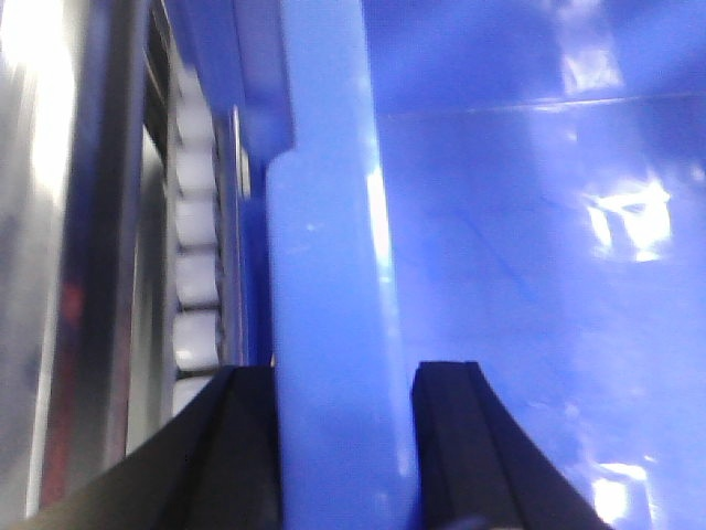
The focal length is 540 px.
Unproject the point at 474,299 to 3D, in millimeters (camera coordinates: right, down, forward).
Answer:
(68, 29, 270)

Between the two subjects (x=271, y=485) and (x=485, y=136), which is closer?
(x=271, y=485)

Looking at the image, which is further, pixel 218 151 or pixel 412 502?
pixel 218 151

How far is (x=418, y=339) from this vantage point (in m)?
0.265

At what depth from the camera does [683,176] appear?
0.290 metres

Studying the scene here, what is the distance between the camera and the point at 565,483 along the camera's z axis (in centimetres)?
7.3

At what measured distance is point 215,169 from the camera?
0.340 metres

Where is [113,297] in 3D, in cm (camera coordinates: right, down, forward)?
(-11.7, 3.0, 28.6)

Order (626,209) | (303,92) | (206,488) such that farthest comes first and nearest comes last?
(626,209) > (303,92) > (206,488)

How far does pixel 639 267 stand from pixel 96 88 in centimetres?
31.8

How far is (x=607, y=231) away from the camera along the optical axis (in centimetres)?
28.1

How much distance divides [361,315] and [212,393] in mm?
31

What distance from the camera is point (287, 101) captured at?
0.104 meters

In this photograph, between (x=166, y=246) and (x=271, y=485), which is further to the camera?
(x=166, y=246)

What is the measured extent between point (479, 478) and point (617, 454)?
220 millimetres

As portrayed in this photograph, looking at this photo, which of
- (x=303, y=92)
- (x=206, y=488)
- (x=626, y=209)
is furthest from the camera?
(x=626, y=209)

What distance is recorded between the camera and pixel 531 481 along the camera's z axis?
0.073 m

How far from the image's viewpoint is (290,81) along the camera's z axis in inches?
4.14

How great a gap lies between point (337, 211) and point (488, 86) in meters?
0.218

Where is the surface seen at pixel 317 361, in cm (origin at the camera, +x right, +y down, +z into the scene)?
(-0.3, 1.9, 8.5)

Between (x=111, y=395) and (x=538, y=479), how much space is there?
0.245m

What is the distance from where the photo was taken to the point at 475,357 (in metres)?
0.263

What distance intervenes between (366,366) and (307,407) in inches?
0.44
